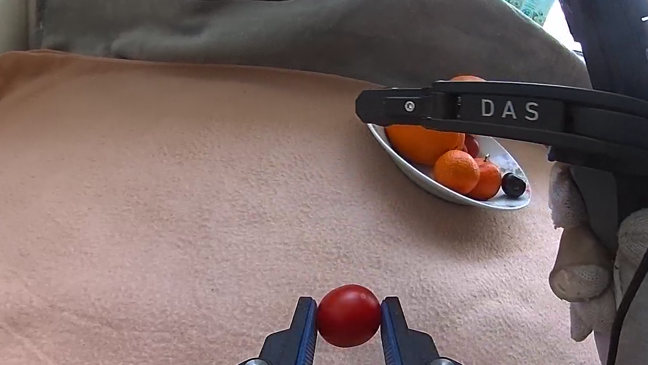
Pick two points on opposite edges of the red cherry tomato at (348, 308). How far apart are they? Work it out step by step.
True size: about 2.3 cm
Edges: (348, 284), (348, 347)
Size in the image = 347 - 284 = 63 px
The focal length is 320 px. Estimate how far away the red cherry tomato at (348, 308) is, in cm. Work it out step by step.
Depth = focal length * true size / size in the image = 320 * 2.3 / 63 = 11.7 cm
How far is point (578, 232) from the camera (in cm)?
11.8
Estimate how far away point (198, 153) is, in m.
0.207
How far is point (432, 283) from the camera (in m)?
0.191
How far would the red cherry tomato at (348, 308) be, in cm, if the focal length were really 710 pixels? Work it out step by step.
Depth = focal length * true size / size in the image = 710 * 2.3 / 63 = 25.9 cm
